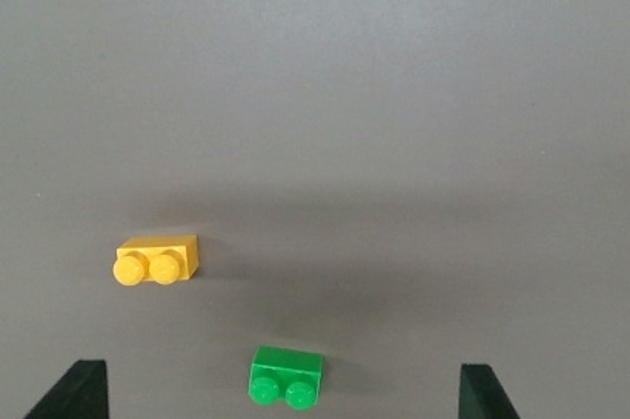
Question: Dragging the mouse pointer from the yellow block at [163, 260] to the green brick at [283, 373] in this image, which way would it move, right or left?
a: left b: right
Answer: b

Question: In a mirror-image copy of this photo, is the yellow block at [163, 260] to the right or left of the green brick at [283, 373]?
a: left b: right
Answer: b

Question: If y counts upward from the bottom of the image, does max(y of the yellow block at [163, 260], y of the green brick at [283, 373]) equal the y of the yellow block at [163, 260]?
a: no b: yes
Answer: b

